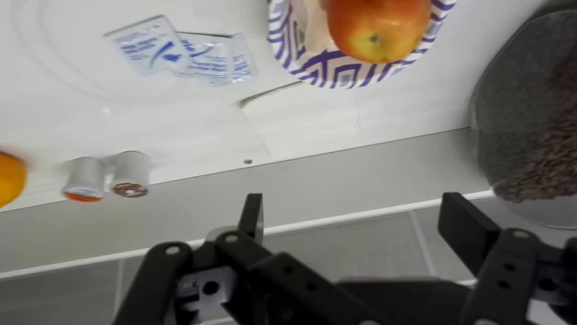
Operator: Depth of the point at (237, 219) minus depth of the bowl located at (345, 76)?
(A) 16.4 cm
(B) 7.9 cm
Robot: (A) 16.4 cm
Operator: Between the point at (172, 17) and the point at (217, 211), which is at greater depth?
(A) the point at (172, 17)
(B) the point at (217, 211)
Robot: (B) the point at (217, 211)
Operator: What is the true 3D distance from the bowl located at (345, 76) to the point at (208, 175)?
(A) 27.9 cm
(B) 47.2 cm
Robot: (A) 27.9 cm
Operator: Answer this for the image: the point at (76, 112) closer to the camera than the point at (404, 257)?
(A) No
(B) Yes
Robot: (B) Yes
